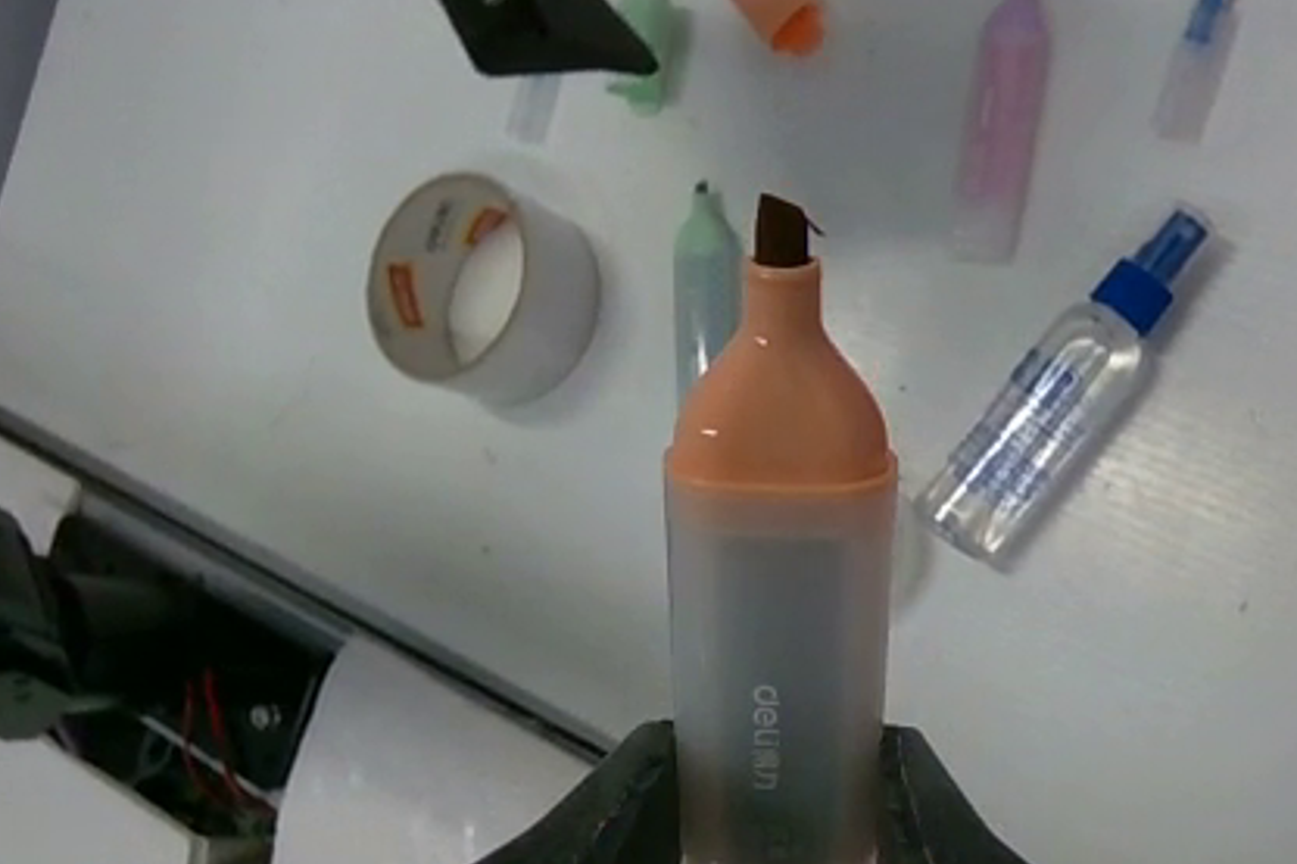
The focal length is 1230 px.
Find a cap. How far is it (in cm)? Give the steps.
Location: (1133, 291)
Edge pixels: (1120, 313), (1201, 218)
Size in the image = √((1201 − 1120)² + (313 − 218)²) = 125 px
Physical size ≈ 3.8 cm
Distance from the camera = focal length × physical size ÷ size in the image = 1230 × 3.8 ÷ 125 = 37.4 cm
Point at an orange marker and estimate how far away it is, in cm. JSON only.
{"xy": [781, 463], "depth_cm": 11.7}
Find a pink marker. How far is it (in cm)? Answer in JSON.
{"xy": [1008, 88], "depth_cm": 42.5}
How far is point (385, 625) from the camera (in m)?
0.54
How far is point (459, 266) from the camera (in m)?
0.53
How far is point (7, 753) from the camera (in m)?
0.64
